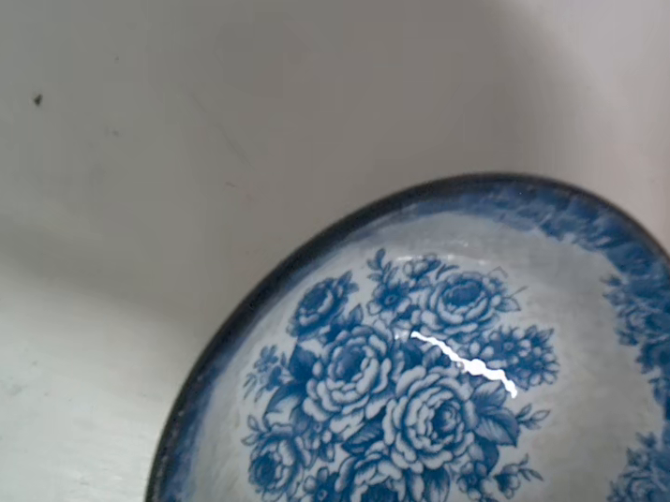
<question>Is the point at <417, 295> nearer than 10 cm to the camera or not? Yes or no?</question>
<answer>no</answer>
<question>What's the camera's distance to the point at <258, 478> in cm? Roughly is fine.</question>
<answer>approximately 14 cm</answer>
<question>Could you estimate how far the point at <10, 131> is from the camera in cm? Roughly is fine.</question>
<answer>approximately 14 cm</answer>
